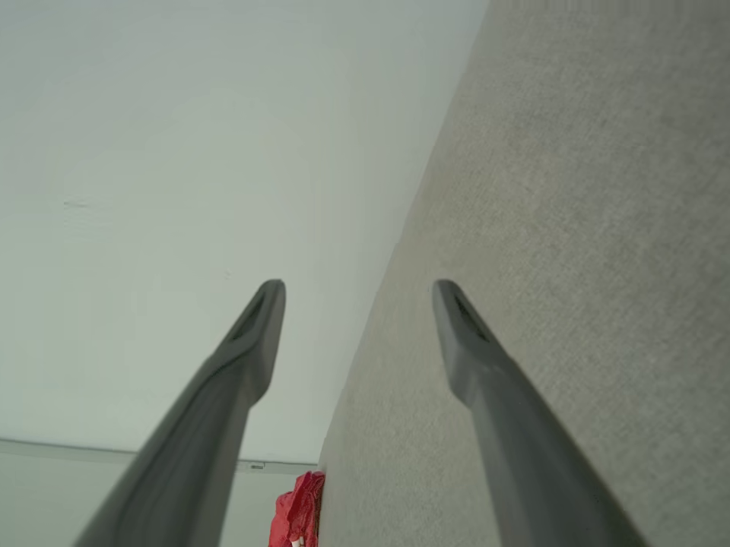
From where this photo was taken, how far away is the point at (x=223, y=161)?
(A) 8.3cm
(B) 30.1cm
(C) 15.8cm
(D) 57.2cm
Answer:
D
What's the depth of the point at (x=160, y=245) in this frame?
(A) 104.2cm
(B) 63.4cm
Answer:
B
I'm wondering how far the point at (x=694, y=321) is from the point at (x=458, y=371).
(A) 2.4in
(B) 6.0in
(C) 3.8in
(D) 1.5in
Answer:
C
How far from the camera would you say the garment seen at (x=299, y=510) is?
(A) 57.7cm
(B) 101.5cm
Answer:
A
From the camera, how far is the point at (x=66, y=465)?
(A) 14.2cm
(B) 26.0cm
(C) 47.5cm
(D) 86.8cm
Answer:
D
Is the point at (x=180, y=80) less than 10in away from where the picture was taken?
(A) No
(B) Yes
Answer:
A
